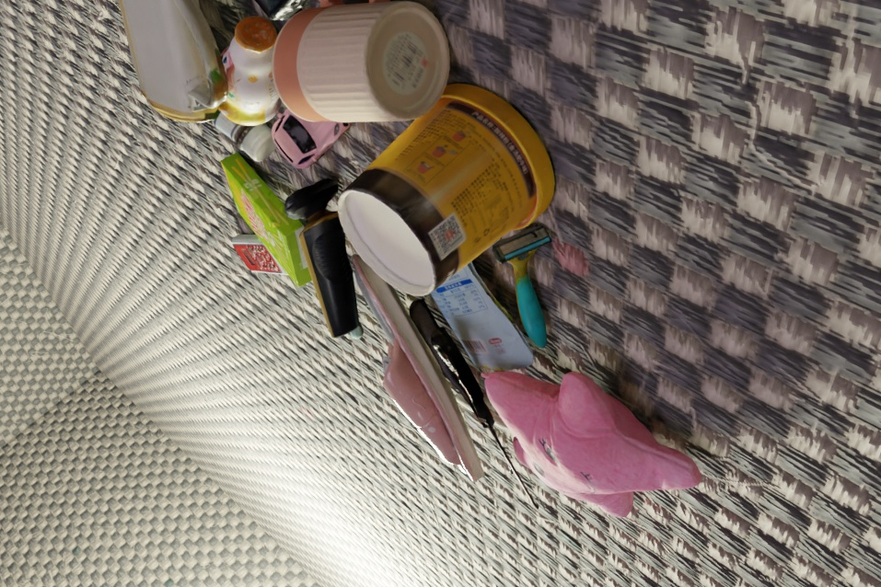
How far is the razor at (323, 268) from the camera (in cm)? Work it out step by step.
Opposite edges: (311, 184), (337, 338)
Actual size across the view: about 15.6 cm
Size in pixels = sqrt((337 - 311)^2 + (338 - 184)^2) = 156 px
Focal length: about 840 px
Distance from the camera = focal length * actual size / size in pixels = 840 * 15.6 / 156 = 84.0 cm
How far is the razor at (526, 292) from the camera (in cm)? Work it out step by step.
Opposite edges: (540, 223), (535, 346)
Actual size across the view: about 9.8 cm
Size in pixels = sqrt((540 - 535)^2 + (346 - 223)^2) = 123 px
Distance from the camera = focal length * actual size / size in pixels = 840 * 9.8 / 123 = 66.9 cm
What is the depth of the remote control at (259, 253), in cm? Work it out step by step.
Opposite edges: (240, 234), (271, 273)
Actual size across the view: about 6.4 cm
Size in pixels = sqrt((271 - 240)^2 + (273 - 234)^2) = 50 px
Distance from the camera = focal length * actual size / size in pixels = 840 * 6.4 / 50 = 107.5 cm
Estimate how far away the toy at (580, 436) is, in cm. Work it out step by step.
Opposite edges: (485, 376), (699, 483)
Actual size across the view: about 20.5 cm
Size in pixels = sqrt((699 - 485)^2 + (483 - 376)^2) = 239 px
Distance from the camera = focal length * actual size / size in pixels = 840 * 20.5 / 239 = 72.1 cm
